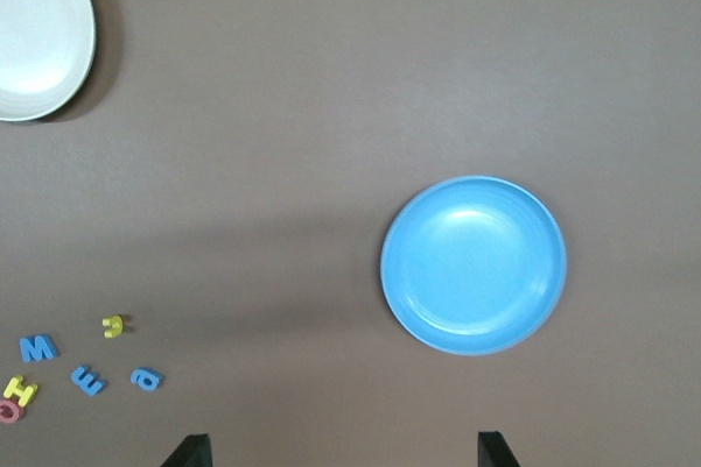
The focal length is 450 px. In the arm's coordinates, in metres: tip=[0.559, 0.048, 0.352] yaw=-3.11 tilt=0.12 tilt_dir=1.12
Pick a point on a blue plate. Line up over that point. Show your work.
Blue plate: pixel (475, 262)
Going straight down, the gripper lands at: (380, 261)
Offset right in the picture ≈ 0.106 m
Offset up in the picture ≈ -0.006 m
Picture right, in the arm's axes = (cos(yaw), sin(yaw)) = (cos(-3.11), sin(-3.11)) = (-1.000, -0.032)
Picture up, in the arm's axes = (-sin(yaw), cos(yaw)) = (0.032, -1.000)
Move = offset right × picture right + offset up × picture up = 0.106 × (-1.000, -0.032) + (-0.006) × (0.032, -1.000) = (-0.106, 0.003) m
Goal = tip + move = (0.559, 0.048) + (-0.106, 0.003) = (0.453, 0.051) m
Distance to move = √((-0.106)² + 0.003²) = 0.106 m
Already lined up (within 0.02 m)? 0.106 ≥ 0.02, so no
